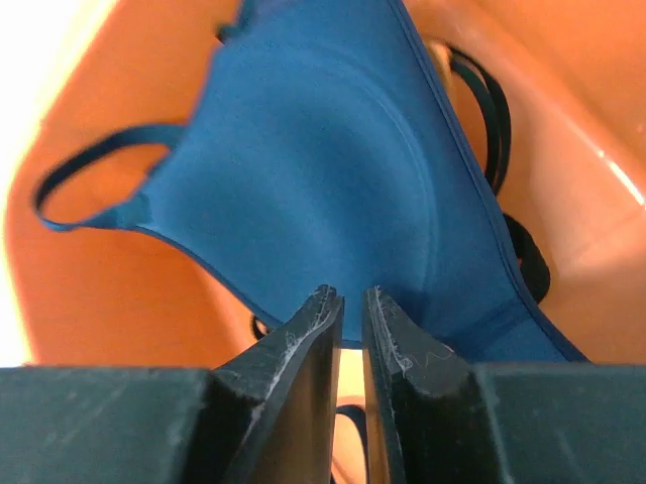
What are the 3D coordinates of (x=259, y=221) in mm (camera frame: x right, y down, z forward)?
(-24, -8, 170)

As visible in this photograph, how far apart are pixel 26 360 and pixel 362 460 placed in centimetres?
16.3

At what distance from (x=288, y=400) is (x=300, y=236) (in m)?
0.10

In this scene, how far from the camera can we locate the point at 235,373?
7.6cm

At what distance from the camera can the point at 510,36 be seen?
18.7 centimetres

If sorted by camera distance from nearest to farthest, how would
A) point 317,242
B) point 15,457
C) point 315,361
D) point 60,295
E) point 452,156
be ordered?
point 15,457, point 315,361, point 452,156, point 317,242, point 60,295

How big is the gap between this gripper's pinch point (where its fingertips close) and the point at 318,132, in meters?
0.06

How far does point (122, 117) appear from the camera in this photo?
22.4 centimetres

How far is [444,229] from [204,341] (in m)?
0.17

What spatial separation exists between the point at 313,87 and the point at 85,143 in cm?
14.0

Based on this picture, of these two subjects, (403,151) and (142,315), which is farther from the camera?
(142,315)

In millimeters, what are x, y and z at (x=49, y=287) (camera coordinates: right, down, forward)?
(-132, 22, 223)

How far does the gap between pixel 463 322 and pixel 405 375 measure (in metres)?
0.08

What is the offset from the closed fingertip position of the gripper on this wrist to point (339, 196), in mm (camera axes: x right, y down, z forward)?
(-3, -34, 5)

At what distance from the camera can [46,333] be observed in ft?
0.69

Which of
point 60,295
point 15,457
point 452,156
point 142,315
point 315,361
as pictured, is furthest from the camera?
point 142,315

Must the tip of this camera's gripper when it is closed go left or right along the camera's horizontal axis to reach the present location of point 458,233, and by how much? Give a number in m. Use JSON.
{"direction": "right", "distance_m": 0.034}

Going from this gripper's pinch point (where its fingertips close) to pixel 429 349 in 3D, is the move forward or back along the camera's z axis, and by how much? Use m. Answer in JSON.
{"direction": "back", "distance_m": 0.061}

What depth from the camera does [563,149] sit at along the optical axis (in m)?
0.17

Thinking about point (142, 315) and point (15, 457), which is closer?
point (15, 457)

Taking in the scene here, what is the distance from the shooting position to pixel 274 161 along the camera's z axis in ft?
0.53

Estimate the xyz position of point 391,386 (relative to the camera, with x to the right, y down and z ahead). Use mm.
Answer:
(12, 26, 78)

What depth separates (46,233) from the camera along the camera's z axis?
237 millimetres

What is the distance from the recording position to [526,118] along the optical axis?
7.21 inches

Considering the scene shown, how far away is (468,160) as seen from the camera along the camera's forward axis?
13.7cm

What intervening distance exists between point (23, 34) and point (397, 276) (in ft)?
1.21

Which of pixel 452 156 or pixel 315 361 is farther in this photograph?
pixel 452 156
